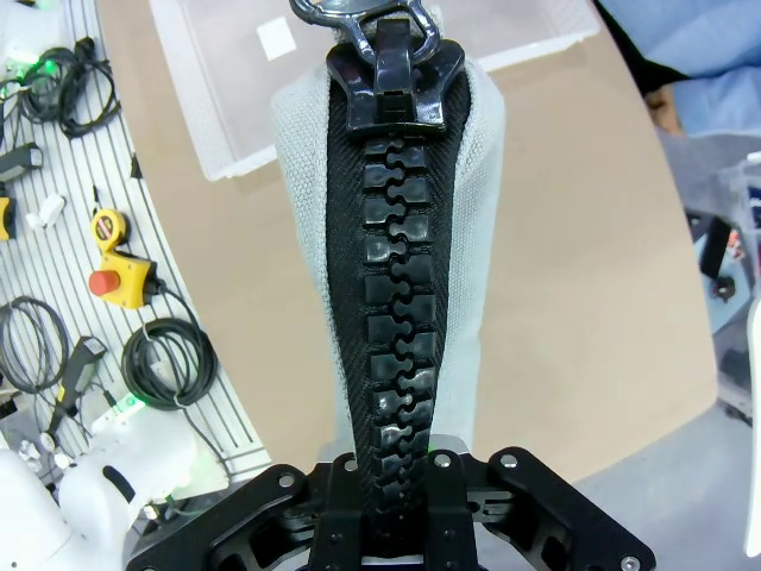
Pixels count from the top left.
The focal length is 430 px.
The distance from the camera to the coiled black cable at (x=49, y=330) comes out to 64.6 centimetres.
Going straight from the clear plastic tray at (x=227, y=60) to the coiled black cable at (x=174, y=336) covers 41.3 centimetres.
